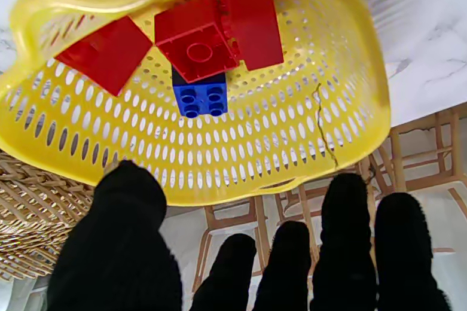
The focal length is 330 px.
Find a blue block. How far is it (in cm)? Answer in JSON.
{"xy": [200, 96], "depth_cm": 20.3}
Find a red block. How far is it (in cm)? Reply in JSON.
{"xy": [189, 39], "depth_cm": 15.2}
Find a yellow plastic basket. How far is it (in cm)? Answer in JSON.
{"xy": [240, 154], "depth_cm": 24.2}
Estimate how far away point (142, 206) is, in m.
0.074
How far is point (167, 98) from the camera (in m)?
0.221
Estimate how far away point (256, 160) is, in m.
0.238
